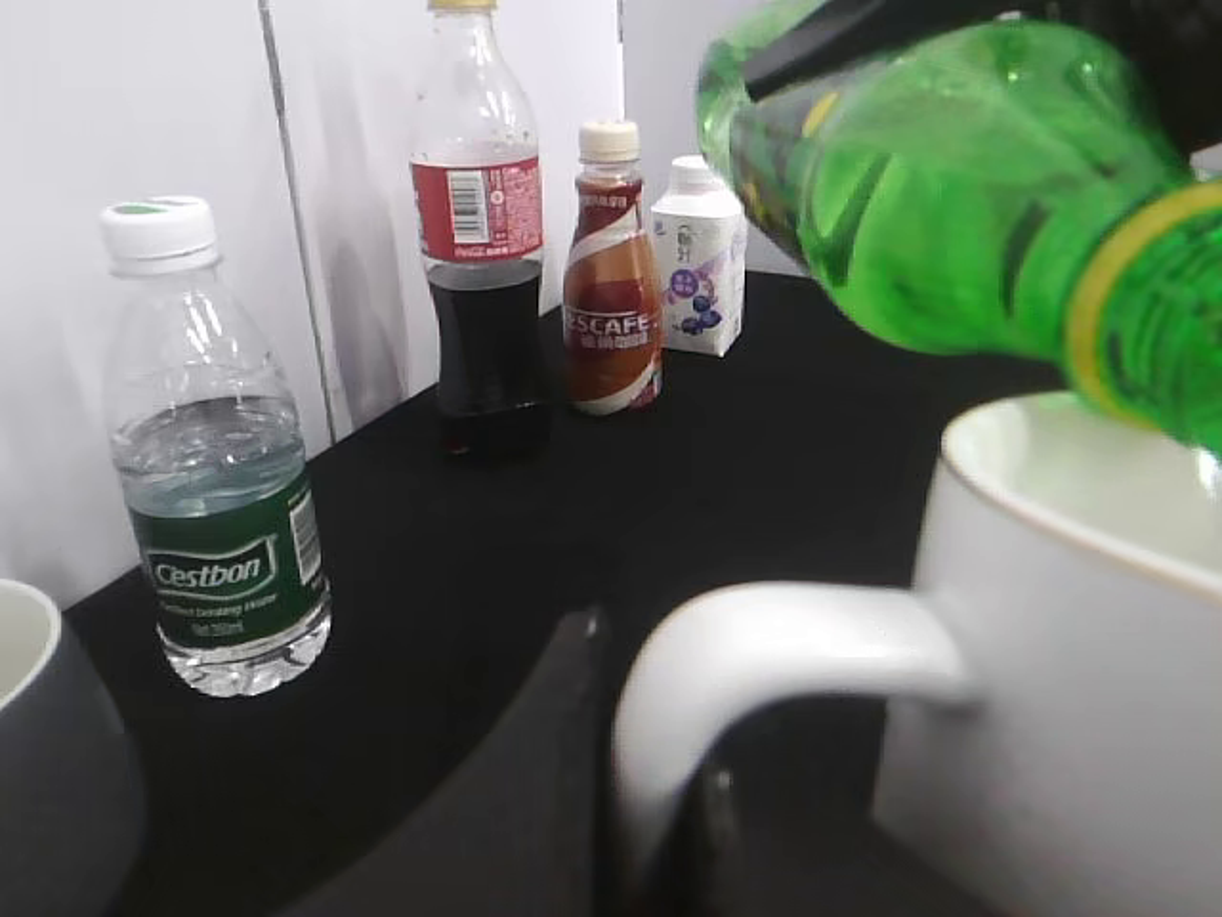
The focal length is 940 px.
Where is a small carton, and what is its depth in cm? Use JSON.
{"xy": [697, 258], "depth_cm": 62.2}
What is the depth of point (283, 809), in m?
0.293
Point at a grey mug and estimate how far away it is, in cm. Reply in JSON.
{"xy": [48, 767], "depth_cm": 23.3}
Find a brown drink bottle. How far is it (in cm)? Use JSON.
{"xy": [611, 277], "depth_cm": 52.5}
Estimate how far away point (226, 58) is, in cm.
42.5
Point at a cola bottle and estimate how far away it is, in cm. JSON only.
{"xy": [480, 230], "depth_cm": 44.9}
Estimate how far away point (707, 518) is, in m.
0.445
